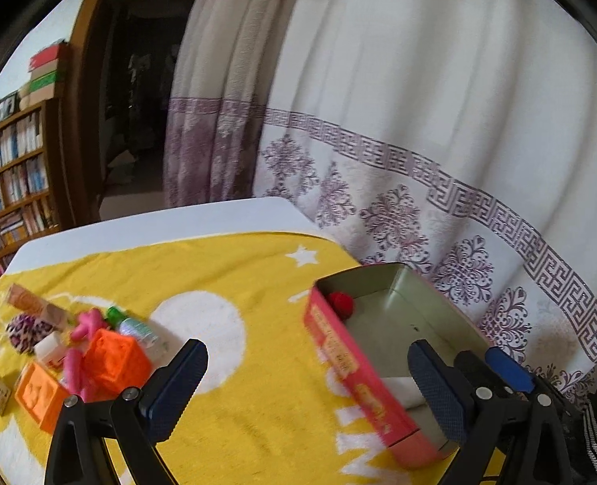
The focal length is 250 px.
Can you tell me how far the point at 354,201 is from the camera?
45.0 centimetres

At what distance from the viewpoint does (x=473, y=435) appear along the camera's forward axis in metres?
0.04

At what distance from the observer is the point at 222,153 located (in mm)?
659

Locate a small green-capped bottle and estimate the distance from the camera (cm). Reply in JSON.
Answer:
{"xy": [134, 329], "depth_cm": 21.9}

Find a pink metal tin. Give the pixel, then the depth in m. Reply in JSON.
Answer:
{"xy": [352, 373], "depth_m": 0.215}

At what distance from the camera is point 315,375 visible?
0.772ft

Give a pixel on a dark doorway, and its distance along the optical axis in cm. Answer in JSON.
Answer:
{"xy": [136, 109], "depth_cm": 262.9}

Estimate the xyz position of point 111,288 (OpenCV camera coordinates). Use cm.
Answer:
(-28.7, 6.0, 28.9)

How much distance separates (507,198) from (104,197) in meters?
2.87

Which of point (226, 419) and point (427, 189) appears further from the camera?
point (427, 189)

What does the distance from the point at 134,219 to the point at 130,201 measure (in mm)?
1933

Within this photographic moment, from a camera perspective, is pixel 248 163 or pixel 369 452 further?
pixel 248 163

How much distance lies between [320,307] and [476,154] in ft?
0.91

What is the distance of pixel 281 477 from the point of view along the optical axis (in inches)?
5.34

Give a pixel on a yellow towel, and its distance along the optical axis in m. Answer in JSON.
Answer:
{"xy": [244, 408], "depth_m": 0.191}

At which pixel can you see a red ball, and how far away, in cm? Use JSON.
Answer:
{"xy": [342, 303], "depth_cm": 28.7}

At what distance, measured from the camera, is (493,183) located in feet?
0.88

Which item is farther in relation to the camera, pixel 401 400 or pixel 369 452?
pixel 401 400

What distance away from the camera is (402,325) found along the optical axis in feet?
1.02

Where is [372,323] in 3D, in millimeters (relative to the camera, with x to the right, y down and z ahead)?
(102, 110, 311)

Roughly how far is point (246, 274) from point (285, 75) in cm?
54.2

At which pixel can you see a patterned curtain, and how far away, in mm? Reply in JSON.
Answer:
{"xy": [424, 149], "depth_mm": 370}

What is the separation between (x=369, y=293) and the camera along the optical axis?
35.9 centimetres
